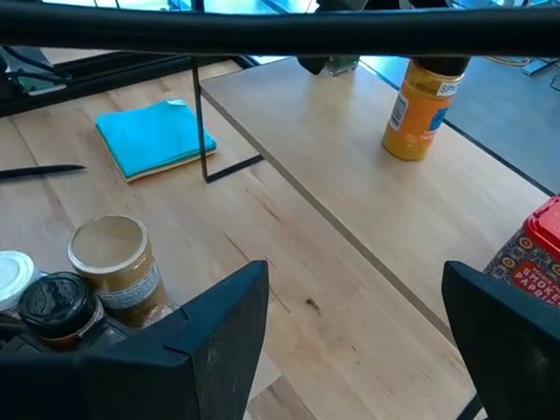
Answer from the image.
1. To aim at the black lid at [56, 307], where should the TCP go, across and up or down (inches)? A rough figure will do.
left by 8 and down by 4
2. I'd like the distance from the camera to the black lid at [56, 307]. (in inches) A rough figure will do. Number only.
10
